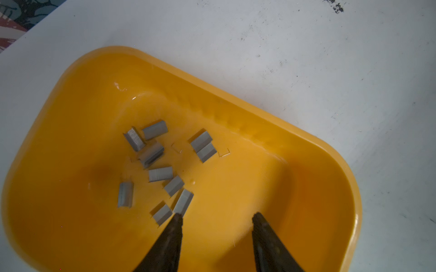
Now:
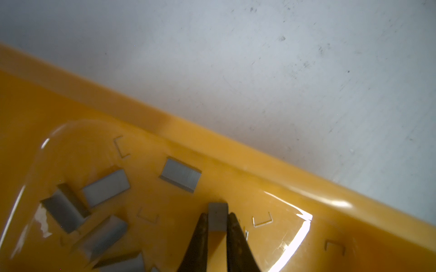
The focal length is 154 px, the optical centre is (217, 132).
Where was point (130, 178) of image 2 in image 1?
[168, 127]
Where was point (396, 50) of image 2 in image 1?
[327, 65]
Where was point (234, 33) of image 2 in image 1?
[231, 51]
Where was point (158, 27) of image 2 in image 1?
[189, 47]
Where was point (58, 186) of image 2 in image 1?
[132, 126]
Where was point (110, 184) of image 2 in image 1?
[157, 128]
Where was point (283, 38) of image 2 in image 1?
[259, 55]
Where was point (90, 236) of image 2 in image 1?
[146, 153]
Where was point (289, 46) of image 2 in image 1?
[262, 60]
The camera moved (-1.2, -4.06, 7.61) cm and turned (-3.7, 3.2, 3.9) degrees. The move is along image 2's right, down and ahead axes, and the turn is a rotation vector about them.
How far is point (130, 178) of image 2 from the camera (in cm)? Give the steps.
Same point in image 1: (168, 127)
Lens distortion: small
With the camera's turn undone = (168, 127) rotated by (3.7, -3.2, -3.9) degrees = (158, 121)
Disparity in y = 121 - 178 = -57 px
Pixels from centre = 121 - 132 = -11 px
Depth = (focal length * move down - pixels from centre * move ahead) / disparity = (154 * (-4.06) - (-11) * 7.61) / (-57) = (-625.24 - (-83.71)) / (-57) = -541.53 / (-57) = 9.5 cm
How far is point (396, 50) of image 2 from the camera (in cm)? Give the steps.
Same point in image 1: (327, 65)
Lens distortion: small, but non-square pixels can throw off triangulation
Estimated depth ~ 11.0 cm
